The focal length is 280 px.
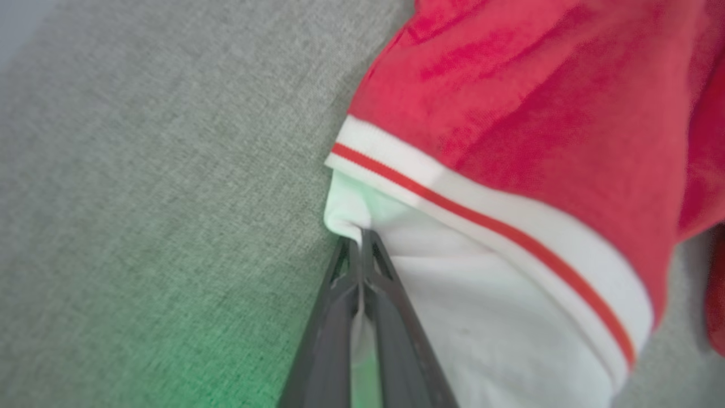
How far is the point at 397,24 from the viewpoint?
4.57 inches

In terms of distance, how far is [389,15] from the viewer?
115mm

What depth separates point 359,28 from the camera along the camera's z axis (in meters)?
0.111

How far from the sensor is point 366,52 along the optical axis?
4.42 inches

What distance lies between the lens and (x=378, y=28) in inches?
4.48
